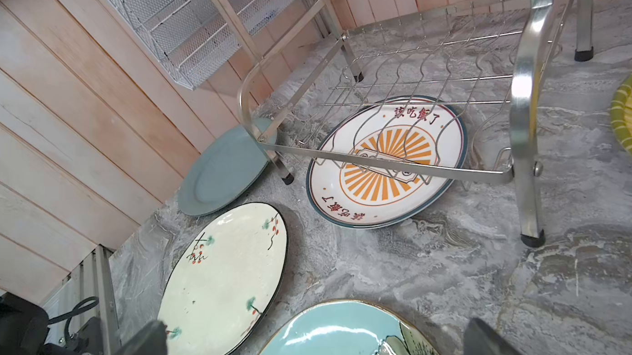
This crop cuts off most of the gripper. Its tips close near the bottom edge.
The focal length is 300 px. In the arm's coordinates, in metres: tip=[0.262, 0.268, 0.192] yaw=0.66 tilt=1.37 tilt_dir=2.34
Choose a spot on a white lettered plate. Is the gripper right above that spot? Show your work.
White lettered plate: pixel (412, 129)
Where the gripper would land: below the picture
Error right in the picture ≈ 0.048 m
Error up in the picture ≈ 0.306 m
Picture right, in the arm's axes = (cos(yaw), sin(yaw)) = (cos(0.66), sin(0.66)) = (0.790, 0.613)
Picture up, in the arm's axes = (-sin(yaw), cos(yaw)) = (-0.613, 0.790)
Move = error right * picture right + error up * picture up = 0.048 * (0.790, 0.613) + 0.306 * (-0.613, 0.790) = (-0.150, 0.271) m
Goal = tip + move = (0.262, 0.268) + (-0.150, 0.271) = (0.112, 0.539) m
Distance to move = sqrt((-0.150)^2 + 0.271^2) = 0.310 m
Lined up (within 0.02 m)? 0.310 >= 0.02, so no
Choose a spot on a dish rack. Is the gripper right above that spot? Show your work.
Dish rack: pixel (481, 69)
Where the gripper would land: below the picture
Error right in the picture ≈ 0.162 m
Error up in the picture ≈ 0.367 m
Picture right, in the arm's axes = (cos(yaw), sin(yaw)) = (cos(0.66), sin(0.66)) = (0.790, 0.613)
Picture up, in the arm's axes = (-sin(yaw), cos(yaw)) = (-0.613, 0.790)
Move = error right * picture right + error up * picture up = 0.162 * (0.790, 0.613) + 0.367 * (-0.613, 0.790) = (-0.097, 0.389) m
Goal = tip + move = (0.262, 0.268) + (-0.097, 0.389) = (0.165, 0.657) m
Distance to move = sqrt((-0.097)^2 + 0.389^2) = 0.401 m
Lined up (within 0.02 m)? 0.401 >= 0.02, so no
